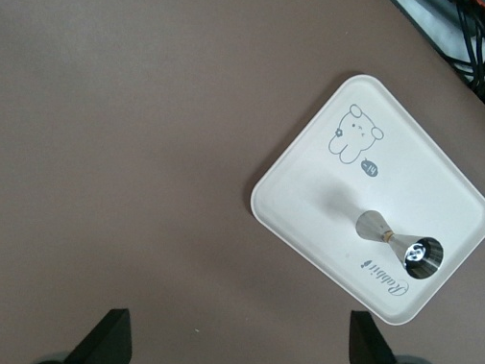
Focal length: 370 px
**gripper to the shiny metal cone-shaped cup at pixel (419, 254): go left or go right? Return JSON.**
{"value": "right"}

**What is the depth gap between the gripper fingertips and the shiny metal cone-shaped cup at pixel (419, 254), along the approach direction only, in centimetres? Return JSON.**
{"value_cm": 21.8}

